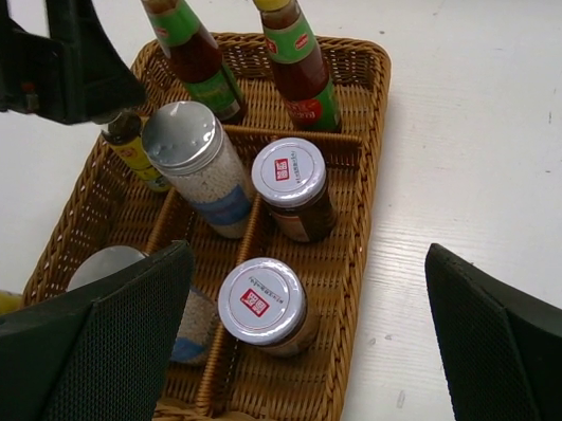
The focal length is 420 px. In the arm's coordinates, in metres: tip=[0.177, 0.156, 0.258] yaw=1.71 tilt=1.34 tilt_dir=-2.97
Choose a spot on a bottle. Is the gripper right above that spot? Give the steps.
Bottle: at (192, 52)
Going straight down, the gripper lands at: (349, 336)
Gap right in the image ≈ -0.136 m
Gap up in the image ≈ 0.244 m
Image right, in the arm's axes = (cos(yaw), sin(yaw)) = (cos(1.71), sin(1.71)) = (-0.139, 0.990)
Image up, in the arm's axes = (-sin(yaw), cos(yaw)) = (-0.990, -0.139)
Move = gap right × image right + gap up × image up = -0.136 × (-0.139, 0.990) + 0.244 × (-0.990, -0.139) = (-0.223, -0.169) m
New position = tip + move = (0.177, 0.156) + (-0.223, -0.169) = (-0.046, -0.013) m
Length of the move = √((-0.223)² + (-0.169)²) = 0.280 m
Lined up (within 0.02 m)? 0.280 ≥ 0.02, so no
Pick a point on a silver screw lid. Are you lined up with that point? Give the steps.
Silver screw lid: at (182, 136)
Going straight down, the gripper lands at: (349, 336)
Gap right in the image ≈ -0.110 m
Gap up in the image ≈ 0.123 m
Image right, in the arm's axes = (cos(yaw), sin(yaw)) = (cos(1.71), sin(1.71)) = (-0.139, 0.990)
Image up, in the arm's axes = (-sin(yaw), cos(yaw)) = (-0.990, -0.139)
Move = gap right × image right + gap up × image up = -0.110 × (-0.139, 0.990) + 0.123 × (-0.990, -0.139) = (-0.106, -0.126) m
New position = tip + move = (0.177, 0.156) + (-0.106, -0.126) = (0.071, 0.030) m
Length of the move = √((-0.106)² + (-0.126)²) = 0.165 m
Lined up (within 0.02 m)? 0.165 ≥ 0.02, so no
